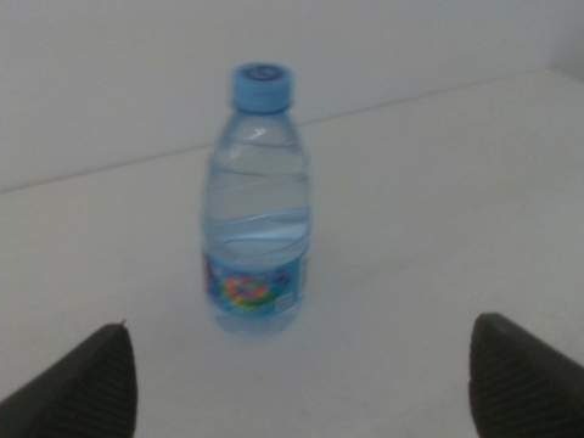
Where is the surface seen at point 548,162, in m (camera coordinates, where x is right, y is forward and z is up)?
(0.257, 0.560, 0.057)

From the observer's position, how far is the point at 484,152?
57.3 centimetres

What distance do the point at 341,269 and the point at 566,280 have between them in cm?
16.8

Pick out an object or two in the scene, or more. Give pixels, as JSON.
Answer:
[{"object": "bottle", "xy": [256, 208]}]

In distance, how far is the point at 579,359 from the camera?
0.36m

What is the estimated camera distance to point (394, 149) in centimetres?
57.0

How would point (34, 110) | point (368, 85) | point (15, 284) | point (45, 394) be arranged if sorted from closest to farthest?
point (45, 394) → point (15, 284) → point (34, 110) → point (368, 85)

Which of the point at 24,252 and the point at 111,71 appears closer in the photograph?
the point at 24,252

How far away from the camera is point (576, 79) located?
2.604ft

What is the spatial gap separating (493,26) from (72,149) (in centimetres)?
49.0

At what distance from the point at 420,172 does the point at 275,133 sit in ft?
0.98

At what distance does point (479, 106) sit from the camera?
0.66 m

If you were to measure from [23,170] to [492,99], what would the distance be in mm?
529

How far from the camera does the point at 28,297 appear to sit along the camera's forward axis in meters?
0.37

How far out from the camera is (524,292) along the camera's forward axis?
409 mm

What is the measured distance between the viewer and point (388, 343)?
1.209 ft

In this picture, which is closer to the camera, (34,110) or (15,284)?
(15,284)

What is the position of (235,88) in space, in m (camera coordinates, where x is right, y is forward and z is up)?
(-0.026, 0.258, 0.061)
